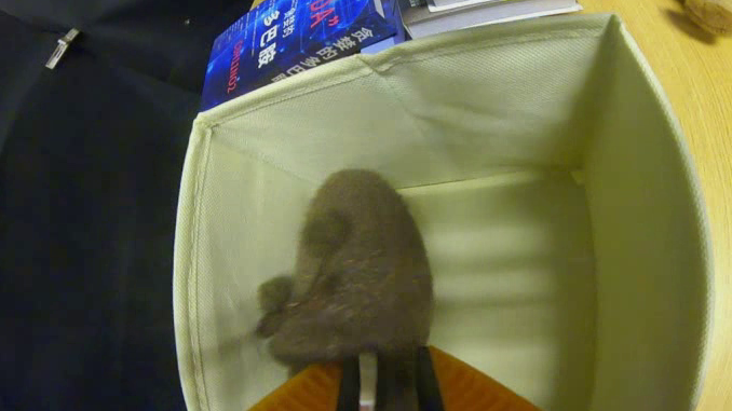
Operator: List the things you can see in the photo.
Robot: There is an open cream box, a fuzzy brown object that looks like a plush toy, some books, black fabric with a zip pull, a light wooden surface and orange gripper fingers.
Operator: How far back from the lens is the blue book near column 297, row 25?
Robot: Around 31.7 cm.
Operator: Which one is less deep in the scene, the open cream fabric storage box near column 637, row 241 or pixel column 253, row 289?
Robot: The open cream fabric storage box near column 637, row 241.
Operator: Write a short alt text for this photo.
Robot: Fuzzy brown object in a cream fabric box
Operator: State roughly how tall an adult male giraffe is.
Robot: An adult male giraffe is roughly 5 to 5.5 metres tall.
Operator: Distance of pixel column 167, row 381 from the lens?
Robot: Around 64.6 cm.
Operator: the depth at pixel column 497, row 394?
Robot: Around 8.8 cm.
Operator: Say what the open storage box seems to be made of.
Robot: It seems to be made of a pale woven fabric.
